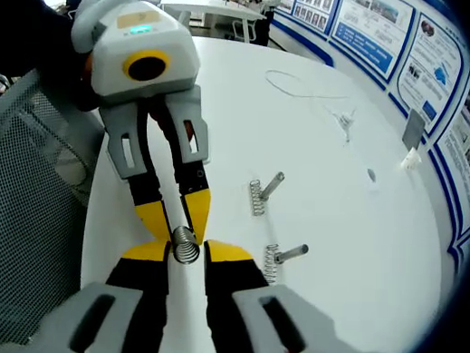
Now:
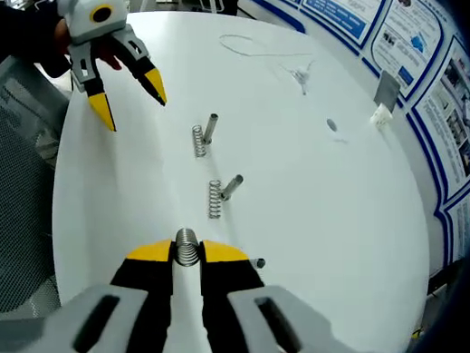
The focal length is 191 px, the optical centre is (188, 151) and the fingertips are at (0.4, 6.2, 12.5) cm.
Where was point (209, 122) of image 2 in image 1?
[273, 181]
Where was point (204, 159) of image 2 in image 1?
[261, 218]
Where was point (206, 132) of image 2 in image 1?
[265, 189]
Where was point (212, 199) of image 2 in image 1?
[268, 264]
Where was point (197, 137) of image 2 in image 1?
[254, 192]
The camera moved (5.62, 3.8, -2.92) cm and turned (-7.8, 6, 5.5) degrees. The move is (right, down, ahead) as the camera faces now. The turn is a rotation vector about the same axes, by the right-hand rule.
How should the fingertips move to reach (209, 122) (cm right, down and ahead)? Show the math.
Same point in image 1: (273, 181)
Lens distortion: too large to triangulate
Depth by eye ≈ 26.5 cm
Right of the camera = (x − centre x) × depth / focal length = (209 − 188) × 26.5 / 191 = 2.9 cm
Down from the camera = (y − centre y) × depth / focal length = (122 − 151) × 26.5 / 191 = -4.0 cm
From the fingertips = (right, down, depth) − fingertips = (2.9, -4.0, 26.5) − (0.4, 6.2, 12.5) = (2.5, -10.2, 14.0) cm
Between the fingers? no
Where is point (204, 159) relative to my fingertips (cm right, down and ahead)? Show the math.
Same point in image 1: (261, 218)
Lens distortion: too large to triangulate
Depth by eye ≈ 28.6 cm
Right of the camera = (x − centre x) × depth / focal length = (204 − 188) × 28.6 / 191 = 2.4 cm
Down from the camera = (y − centre y) × depth / focal length = (159 − 151) × 28.6 / 191 = 1.2 cm
From the fingertips = (right, down, depth) − fingertips = (2.4, 1.2, 28.6) − (0.4, 6.2, 12.5) = (2.0, -5.0, 16.1) cm
Between the fingers? no
